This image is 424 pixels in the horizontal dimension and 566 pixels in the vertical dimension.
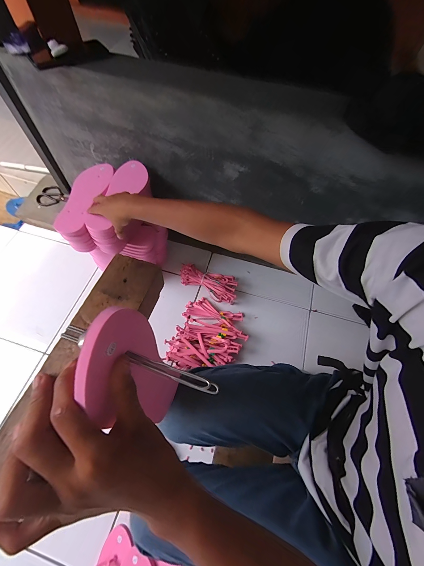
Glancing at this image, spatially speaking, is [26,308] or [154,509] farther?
[26,308]

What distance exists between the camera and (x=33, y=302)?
847 mm

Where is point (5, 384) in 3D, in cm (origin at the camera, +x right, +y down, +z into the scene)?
(-62.5, 30.6, 73.3)

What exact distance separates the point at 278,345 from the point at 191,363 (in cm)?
28.1

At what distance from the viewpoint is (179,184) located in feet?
2.398

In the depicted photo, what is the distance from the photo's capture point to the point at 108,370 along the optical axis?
0.192m

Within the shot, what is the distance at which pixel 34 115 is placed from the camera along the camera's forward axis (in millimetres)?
675

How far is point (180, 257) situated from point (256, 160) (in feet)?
1.362

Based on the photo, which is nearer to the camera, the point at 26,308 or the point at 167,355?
the point at 167,355

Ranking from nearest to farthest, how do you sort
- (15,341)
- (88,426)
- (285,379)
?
(88,426)
(285,379)
(15,341)

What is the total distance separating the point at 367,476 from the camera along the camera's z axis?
264 mm

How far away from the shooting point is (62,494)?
0.167 m

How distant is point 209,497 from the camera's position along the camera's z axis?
240mm

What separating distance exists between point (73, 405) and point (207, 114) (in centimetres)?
59.8

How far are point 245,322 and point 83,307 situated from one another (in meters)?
0.632

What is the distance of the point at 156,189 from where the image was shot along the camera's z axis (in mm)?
763

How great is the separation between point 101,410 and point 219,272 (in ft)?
2.401

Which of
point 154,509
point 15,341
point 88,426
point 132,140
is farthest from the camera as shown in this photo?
point 15,341

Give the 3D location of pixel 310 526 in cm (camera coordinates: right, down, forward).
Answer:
(14.8, 36.6, 36.5)

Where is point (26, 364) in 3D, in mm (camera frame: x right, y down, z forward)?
(-578, 255, 756)

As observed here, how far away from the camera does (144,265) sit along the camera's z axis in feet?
0.879

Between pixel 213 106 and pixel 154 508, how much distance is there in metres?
0.658
